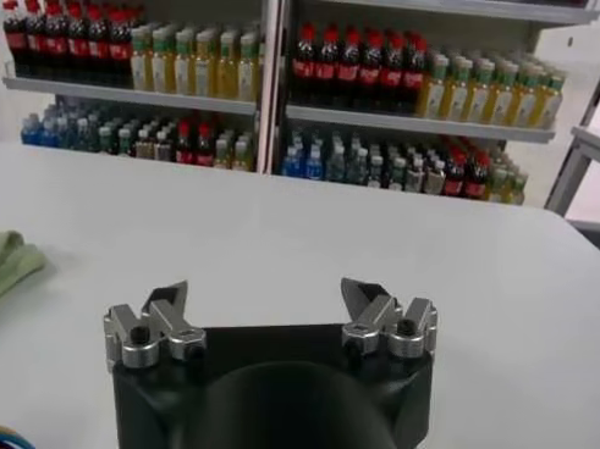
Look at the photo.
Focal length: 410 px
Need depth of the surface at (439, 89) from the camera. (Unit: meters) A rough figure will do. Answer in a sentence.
It's roughly 1.3 meters from the lens.
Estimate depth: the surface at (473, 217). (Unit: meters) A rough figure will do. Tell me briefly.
0.6 meters, roughly.
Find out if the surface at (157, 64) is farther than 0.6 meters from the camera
Yes
